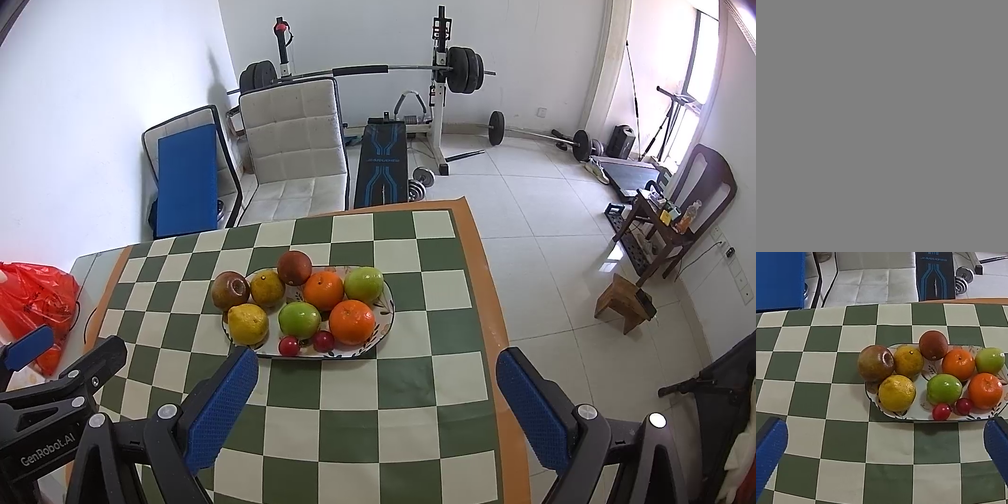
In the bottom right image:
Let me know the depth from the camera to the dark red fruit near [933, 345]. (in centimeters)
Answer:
41.5 centimeters
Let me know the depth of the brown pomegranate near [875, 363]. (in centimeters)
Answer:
39.0 centimeters
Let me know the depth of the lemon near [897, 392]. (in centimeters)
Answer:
36.9 centimeters
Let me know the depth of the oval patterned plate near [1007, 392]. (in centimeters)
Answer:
39.6 centimeters
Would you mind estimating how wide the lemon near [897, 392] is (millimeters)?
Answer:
60 millimeters
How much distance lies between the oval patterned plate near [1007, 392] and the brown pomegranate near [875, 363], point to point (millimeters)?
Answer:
248 millimeters
